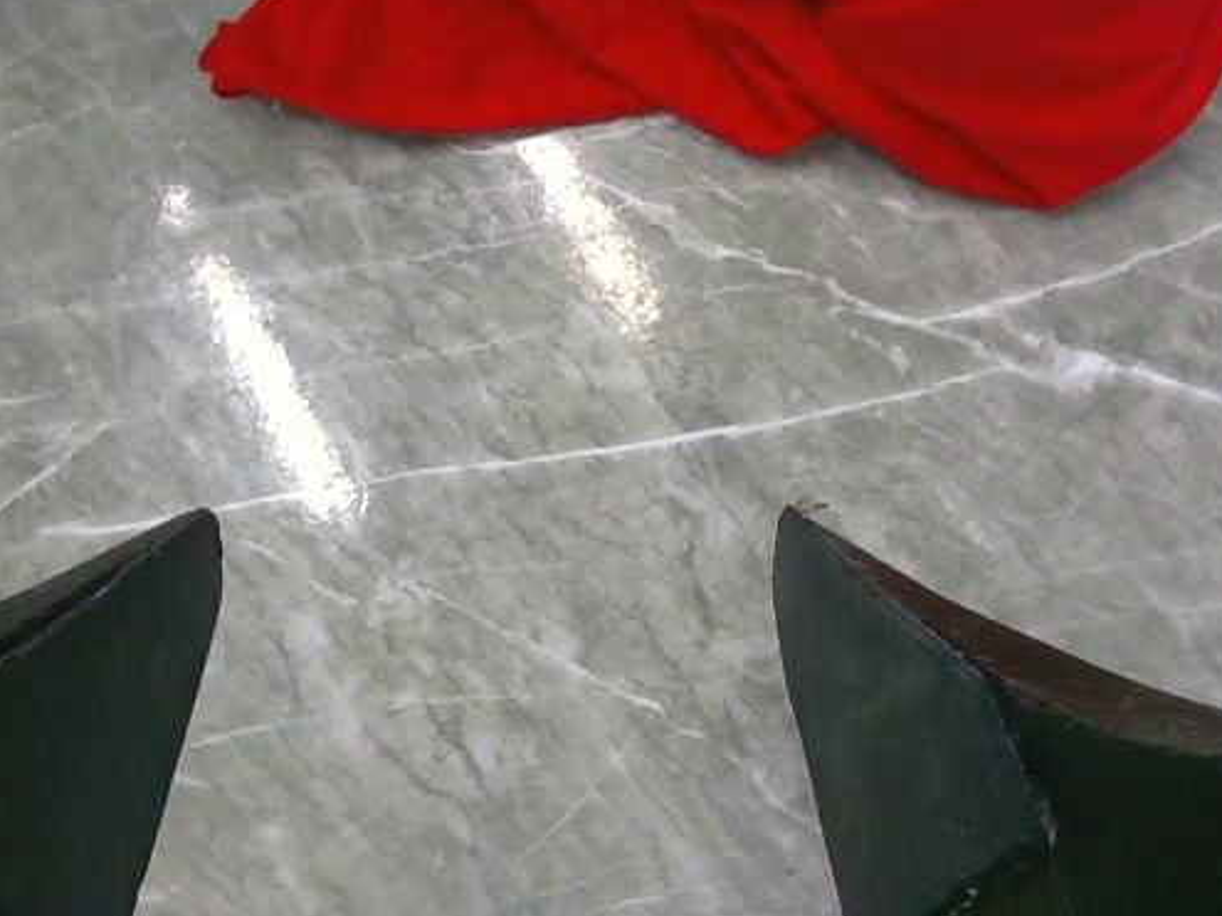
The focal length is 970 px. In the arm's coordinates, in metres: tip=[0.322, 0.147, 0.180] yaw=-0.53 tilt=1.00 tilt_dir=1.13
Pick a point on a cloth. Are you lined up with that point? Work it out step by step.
Cloth: at (1013, 8)
Where the gripper would land if lowered straight down: (587, 535)
Error right in the image ≈ 0.118 m
Error up in the image ≈ 0.136 m
Image right, in the arm's axes = (cos(yaw), sin(yaw)) = (cos(-0.53), sin(-0.53)) = (0.863, -0.506)
Image up, in the arm's axes = (-sin(yaw), cos(yaw)) = (0.506, 0.863)
Move = error right × image right + error up × image up = 0.118 × (0.863, -0.506) + 0.136 × (0.506, 0.863) = (0.171, 0.058) m
Goal = tip + move = (0.322, 0.147) + (0.171, 0.058) = (0.493, 0.205) m
Length of the move = √(0.171² + 0.058²) = 0.181 m
Lined up (within 0.02 m)? 0.181 ≥ 0.02, so no
